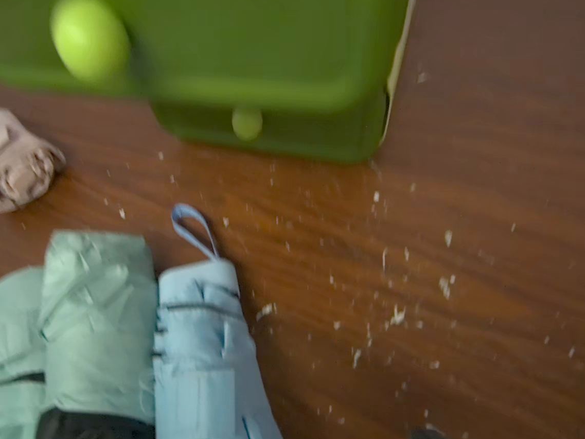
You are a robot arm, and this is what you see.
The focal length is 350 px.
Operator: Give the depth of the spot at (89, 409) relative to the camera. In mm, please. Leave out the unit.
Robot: 165
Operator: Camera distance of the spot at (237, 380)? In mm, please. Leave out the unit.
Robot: 186
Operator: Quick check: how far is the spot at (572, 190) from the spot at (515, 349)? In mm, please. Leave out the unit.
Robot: 129
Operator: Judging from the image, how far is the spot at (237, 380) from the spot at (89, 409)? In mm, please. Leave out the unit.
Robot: 82
